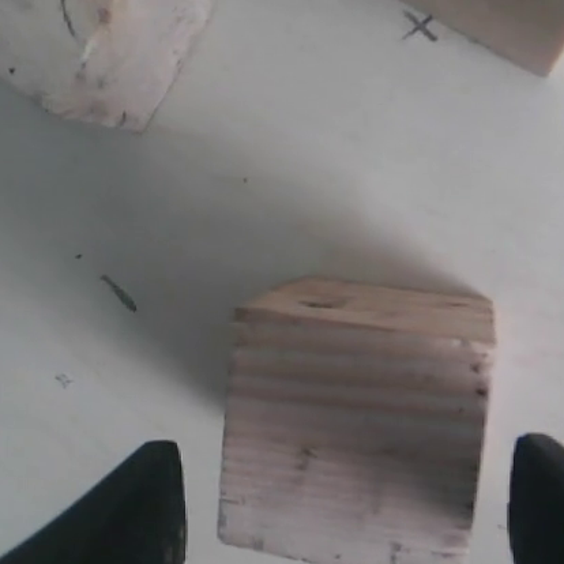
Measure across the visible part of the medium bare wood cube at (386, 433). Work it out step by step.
Physical size ≈ 5.0 cm
Edge pixels: (225, 417), (482, 443)
Apparent size = √((482 - 225)² + (443 - 417)²) = 258 px
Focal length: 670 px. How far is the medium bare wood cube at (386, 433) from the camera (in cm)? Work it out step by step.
Depth = focal length · physical size / apparent size = 670 · 5.0 / 258 = 13.0 cm
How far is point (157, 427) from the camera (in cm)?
19.3
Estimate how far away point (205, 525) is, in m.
0.194
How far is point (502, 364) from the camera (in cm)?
17.0
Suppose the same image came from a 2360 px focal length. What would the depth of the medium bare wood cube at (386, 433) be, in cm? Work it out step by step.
Depth = focal length · physical size / apparent size = 2360 · 5.0 / 258 = 45.7 cm
